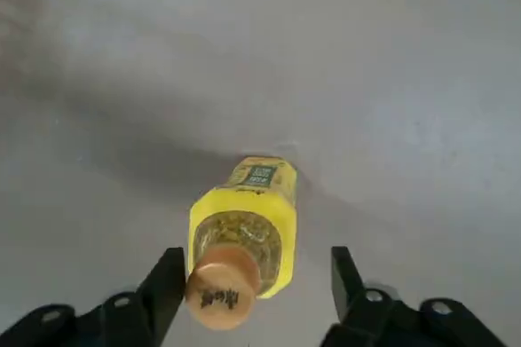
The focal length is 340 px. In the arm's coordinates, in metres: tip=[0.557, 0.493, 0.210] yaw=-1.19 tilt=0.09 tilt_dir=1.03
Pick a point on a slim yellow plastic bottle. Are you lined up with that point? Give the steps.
Slim yellow plastic bottle: at (248, 227)
Spot straight below the gripper: (260, 255)
Gap right in the picture ≈ -0.007 m
Gap up in the picture ≈ 0.009 m
Picture right, in the arm's axes = (cos(yaw), sin(yaw)) = (cos(-1.19), sin(-1.19)) = (0.372, -0.928)
Picture up, in the arm's axes = (-sin(yaw), cos(yaw)) = (0.928, 0.372)
Move = gap right * picture right + gap up * picture up = -0.007 * (0.372, -0.928) + 0.009 * (0.928, 0.372) = (0.006, 0.010) m
Target = tip + move = (0.557, 0.493) + (0.006, 0.010) = (0.563, 0.503) m
Distance to move = sqrt(0.006^2 + 0.010^2) = 0.012 m
Lined up (within 0.02 m)? 0.012 < 0.02, so yes
